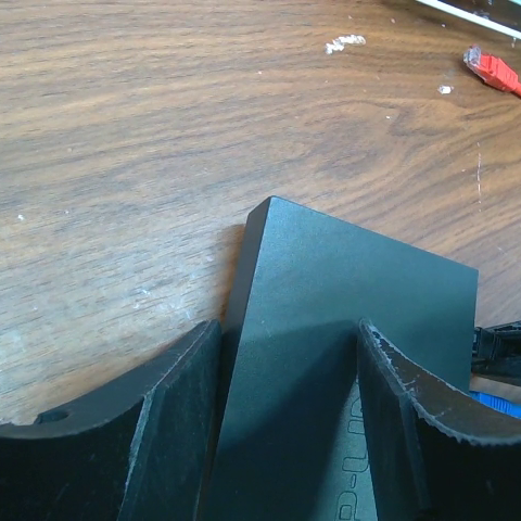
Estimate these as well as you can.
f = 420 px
fingertips → the red plug @ <488, 67> = 21.2 cm
